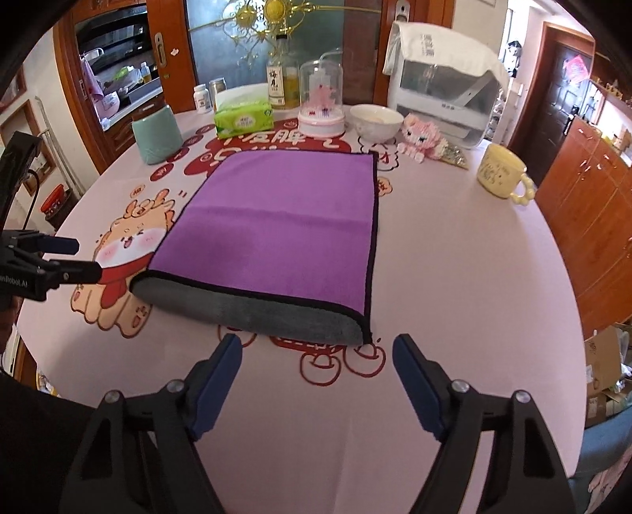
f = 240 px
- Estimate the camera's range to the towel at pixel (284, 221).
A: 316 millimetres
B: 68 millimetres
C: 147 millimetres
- A: 316 millimetres
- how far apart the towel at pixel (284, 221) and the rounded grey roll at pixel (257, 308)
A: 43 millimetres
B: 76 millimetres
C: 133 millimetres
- C: 133 millimetres
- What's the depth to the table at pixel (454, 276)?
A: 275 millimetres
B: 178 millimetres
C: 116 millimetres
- A: 275 millimetres
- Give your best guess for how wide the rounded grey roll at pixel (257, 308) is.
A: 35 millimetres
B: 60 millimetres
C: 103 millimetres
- A: 35 millimetres
